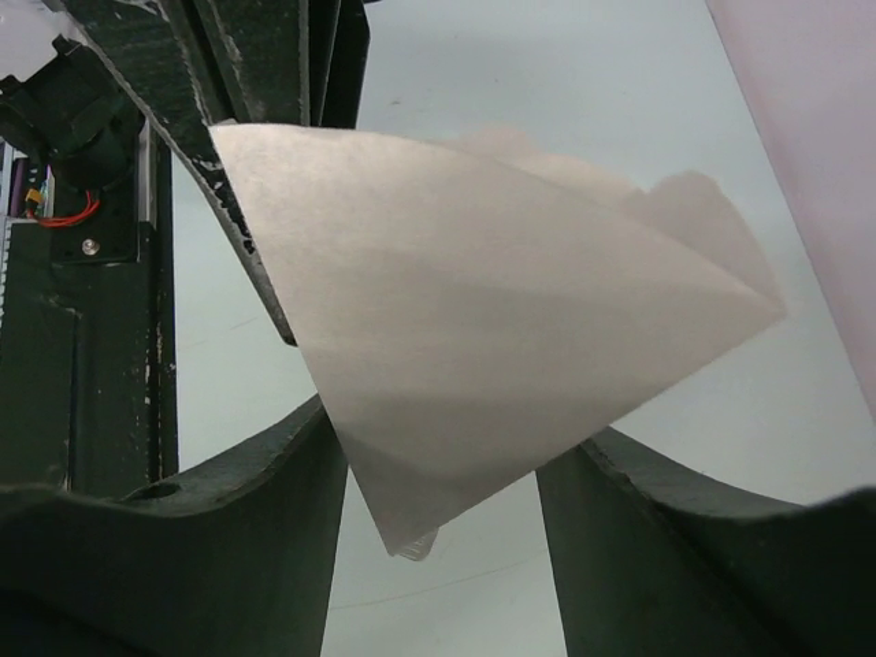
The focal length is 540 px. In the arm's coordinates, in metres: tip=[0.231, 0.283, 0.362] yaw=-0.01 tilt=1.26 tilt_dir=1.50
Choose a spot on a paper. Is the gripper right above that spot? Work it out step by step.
Paper: at (487, 294)
Where the gripper would land: (439, 392)
Error right in the picture ≈ -0.004 m
Error up in the picture ≈ -0.001 m
Picture right, in the arm's axes = (cos(yaw), sin(yaw)) = (cos(-0.01), sin(-0.01)) = (1.000, -0.010)
Picture up, in the arm's axes = (-sin(yaw), cos(yaw)) = (0.010, 1.000)
Move = error right · picture right + error up · picture up = -0.004 · (1.000, -0.010) + (-0.001) · (0.010, 1.000) = (-0.004, -0.001) m
New position = tip + move = (0.231, 0.283) + (-0.004, -0.001) = (0.227, 0.282) m
Distance to move = √((-0.004)² + (-0.001)²) = 0.004 m
Lined up (within 0.02 m)? 0.004 < 0.02, so yes
